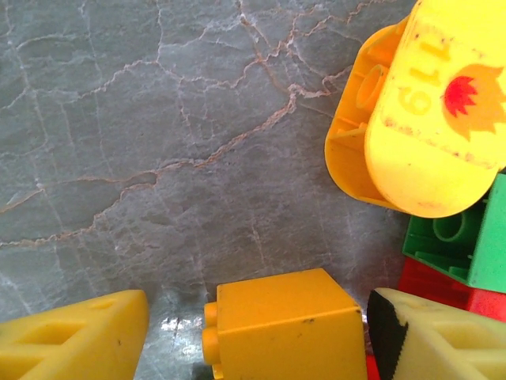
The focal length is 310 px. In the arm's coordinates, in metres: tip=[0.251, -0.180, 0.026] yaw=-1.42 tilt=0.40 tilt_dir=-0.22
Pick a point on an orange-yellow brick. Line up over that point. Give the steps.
Orange-yellow brick: pixel (288, 328)
Going straight down, the gripper lands at: (253, 306)
Gap right in the image ≈ 0.006 m
Gap up in the image ≈ 0.002 m
Image right, in the arm's axes = (cos(yaw), sin(yaw)) = (cos(-1.42), sin(-1.42)) = (0.150, -0.989)
Image up, in the arm's axes = (-sin(yaw), cos(yaw)) = (0.989, 0.150)
Move = gap right × image right + gap up × image up = 0.006 × (0.150, -0.989) + 0.002 × (0.989, 0.150) = (0.003, -0.006) m
Target = tip + move = (0.251, -0.180) + (0.003, -0.006) = (0.254, -0.186) m
Distance to move = √(0.003² + (-0.006)²) = 0.007 m
Lined up before the move (within 0.02 m)? 0.007 < 0.02, so yes
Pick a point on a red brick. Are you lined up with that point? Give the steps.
Red brick: pixel (439, 289)
Going straight down, the gripper lands at: (253, 306)
Gap right in the image ≈ 0.059 m
Gap up in the image ≈ 0.003 m
Image right, in the arm's axes = (cos(yaw), sin(yaw)) = (cos(-1.42), sin(-1.42)) = (0.150, -0.989)
Image up, in the arm's axes = (-sin(yaw), cos(yaw)) = (0.989, 0.150)
Move = gap right × image right + gap up × image up = 0.059 × (0.150, -0.989) + 0.003 × (0.989, 0.150) = (0.012, -0.058) m
Target = tip + move = (0.251, -0.180) + (0.012, -0.058) = (0.263, -0.238) m
Distance to move = √(0.012² + (-0.058)²) = 0.059 m
Lined up (within 0.02 m)? 0.059 ≥ 0.02, so no
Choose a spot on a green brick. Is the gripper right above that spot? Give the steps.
Green brick: pixel (466, 237)
Going straight down, the gripper lands at: (253, 306)
Gap right in the image ≈ 0.066 m
Gap up in the image ≈ 0.019 m
Image right, in the arm's axes = (cos(yaw), sin(yaw)) = (cos(-1.42), sin(-1.42)) = (0.150, -0.989)
Image up, in the arm's axes = (-sin(yaw), cos(yaw)) = (0.989, 0.150)
Move = gap right × image right + gap up × image up = 0.066 × (0.150, -0.989) + 0.019 × (0.989, 0.150) = (0.029, -0.062) m
Target = tip + move = (0.251, -0.180) + (0.029, -0.062) = (0.280, -0.242) m
Distance to move = √(0.029² + (-0.062)²) = 0.068 m
Lined up (within 0.02 m)? 0.068 ≥ 0.02, so no
